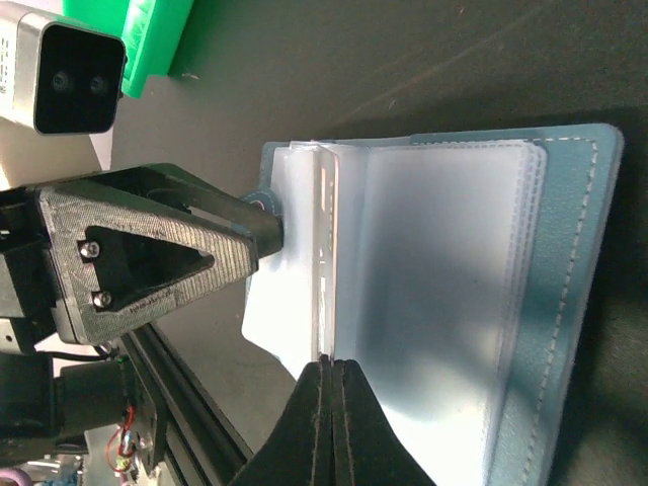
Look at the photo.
### Is the point at (254, 350) less than 10 inches from the camera? Answer yes or no.
Yes

### Depth of the point at (56, 196) from the viewer, in inches?
Roughly 5.7 inches

### how far is the point at (389, 139) from the point at (56, 196) in real life
(in inches)
Roughly 4.9 inches

### Does the point at (415, 428) lie beyond 2.9 inches of the camera? Answer yes or no.
Yes

### Tell me how far into the scene the point at (241, 116) sits, measured from the camera. (in inches)
Roughly 9.3 inches

### How far does the point at (240, 258) lie from the point of view of this shot, in inches?
Roughly 6.0 inches

